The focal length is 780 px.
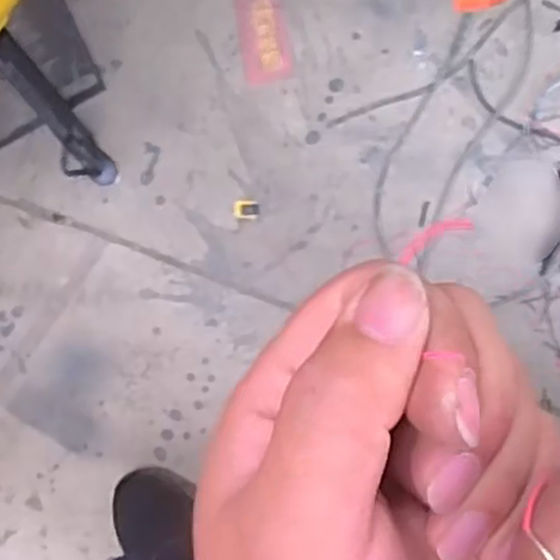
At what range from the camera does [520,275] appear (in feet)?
2.355

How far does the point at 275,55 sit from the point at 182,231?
192mm

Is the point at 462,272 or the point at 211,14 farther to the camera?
the point at 211,14

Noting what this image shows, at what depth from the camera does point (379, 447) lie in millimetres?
145

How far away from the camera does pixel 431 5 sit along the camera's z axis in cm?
76.6

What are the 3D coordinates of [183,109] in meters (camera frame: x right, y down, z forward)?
(-0.093, -0.165, 0.808)

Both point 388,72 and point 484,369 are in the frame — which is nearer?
point 484,369

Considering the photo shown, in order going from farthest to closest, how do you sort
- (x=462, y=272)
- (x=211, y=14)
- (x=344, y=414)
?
(x=211, y=14)
(x=462, y=272)
(x=344, y=414)

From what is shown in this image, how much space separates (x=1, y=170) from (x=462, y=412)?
0.774 metres

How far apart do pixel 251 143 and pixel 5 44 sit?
228 millimetres

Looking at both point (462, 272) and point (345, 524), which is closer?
point (345, 524)

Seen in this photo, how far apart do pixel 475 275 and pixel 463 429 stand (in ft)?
1.995

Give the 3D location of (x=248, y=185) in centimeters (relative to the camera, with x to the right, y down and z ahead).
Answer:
(-2.9, -9.0, 78.4)

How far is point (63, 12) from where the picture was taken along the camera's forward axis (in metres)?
0.830

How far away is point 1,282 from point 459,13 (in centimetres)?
52.5

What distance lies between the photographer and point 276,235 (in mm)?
773

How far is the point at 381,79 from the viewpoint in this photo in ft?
2.533

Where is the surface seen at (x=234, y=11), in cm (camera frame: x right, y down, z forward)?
(-4.2, -26.0, 81.1)

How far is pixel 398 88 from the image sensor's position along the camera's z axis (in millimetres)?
767

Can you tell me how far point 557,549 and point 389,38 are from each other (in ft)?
2.309

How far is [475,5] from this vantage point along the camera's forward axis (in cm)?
75.8

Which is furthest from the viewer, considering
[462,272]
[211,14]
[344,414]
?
[211,14]

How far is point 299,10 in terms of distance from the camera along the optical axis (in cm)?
79.9
